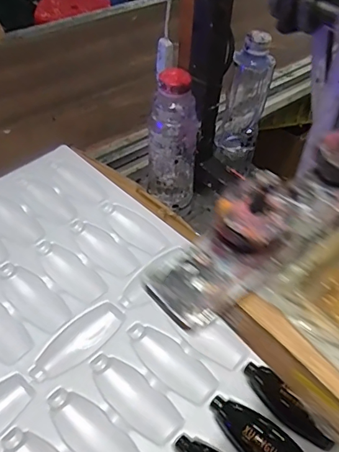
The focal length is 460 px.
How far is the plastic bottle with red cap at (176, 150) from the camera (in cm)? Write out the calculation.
Edges: (177, 67), (172, 209)
Physical span ~ 18.4 cm
Span in the image = sqrt((177 - 172)**2 + (209 - 67)**2) = 142 px
Depth = focal length * physical span / span in the image = 460 * 18.4 / 142 = 59.6 cm
